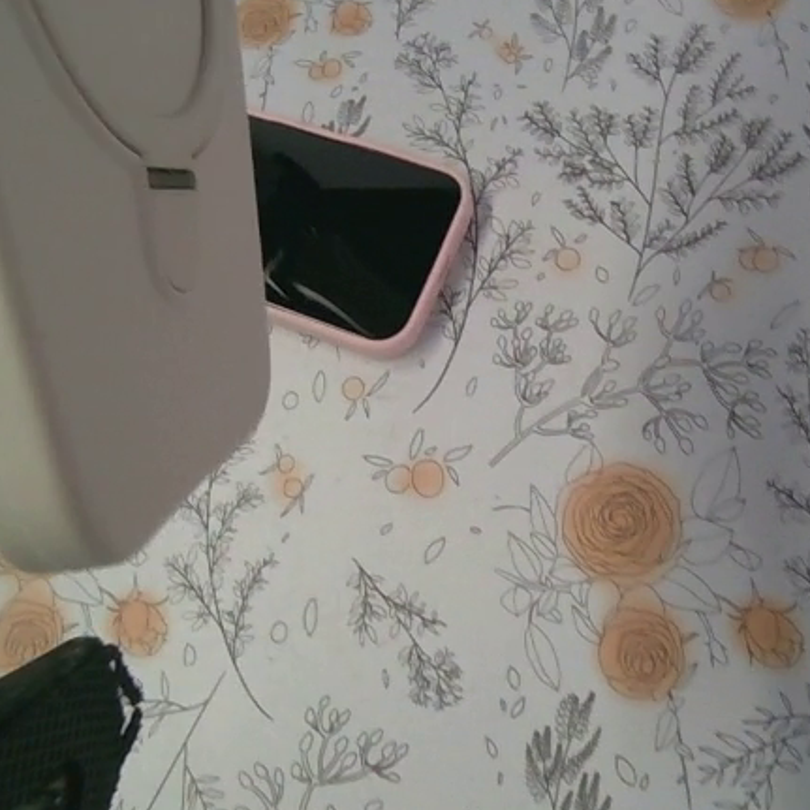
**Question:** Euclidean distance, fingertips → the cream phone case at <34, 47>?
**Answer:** About 8.6 cm.

